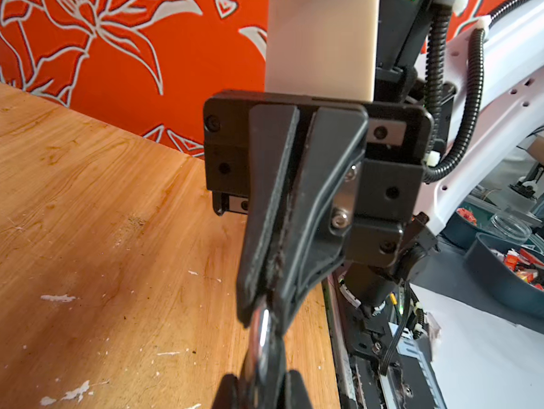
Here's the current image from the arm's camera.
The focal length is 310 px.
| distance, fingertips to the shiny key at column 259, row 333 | 3 centimeters |
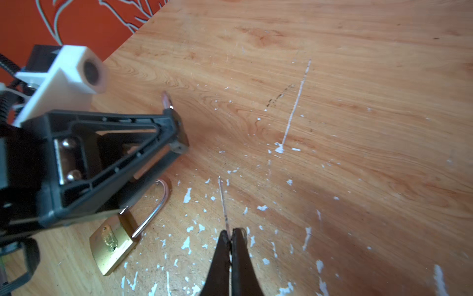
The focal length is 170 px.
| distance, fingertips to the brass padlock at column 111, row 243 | 20 centimeters |
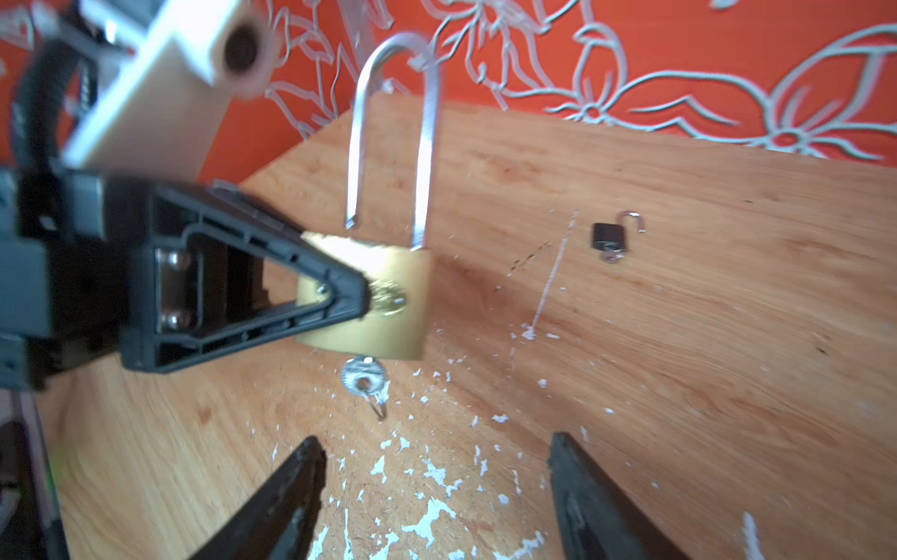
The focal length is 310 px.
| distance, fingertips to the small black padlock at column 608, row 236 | 31 centimeters |
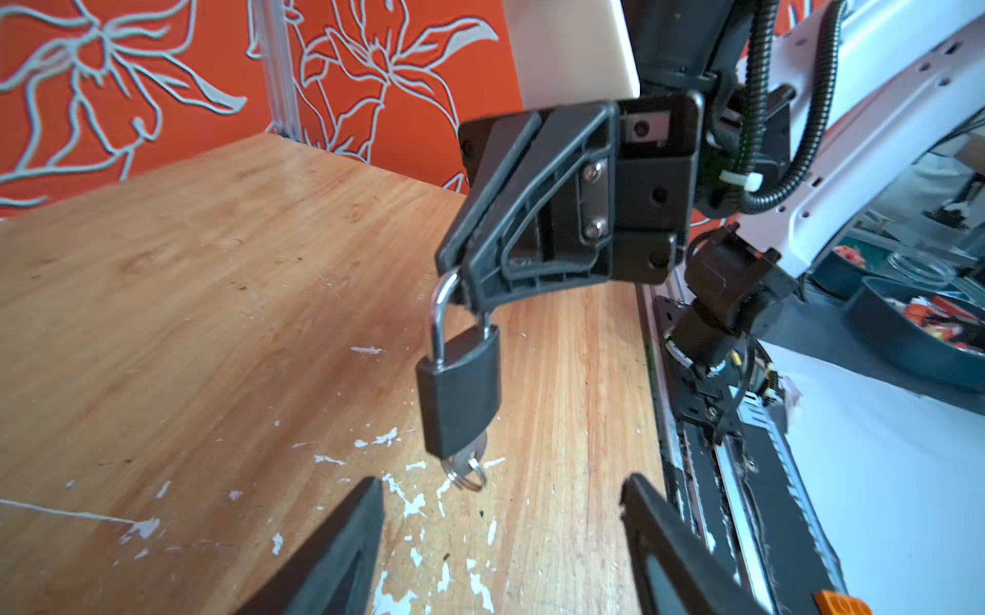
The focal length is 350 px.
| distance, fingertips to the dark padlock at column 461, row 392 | 3 centimeters |
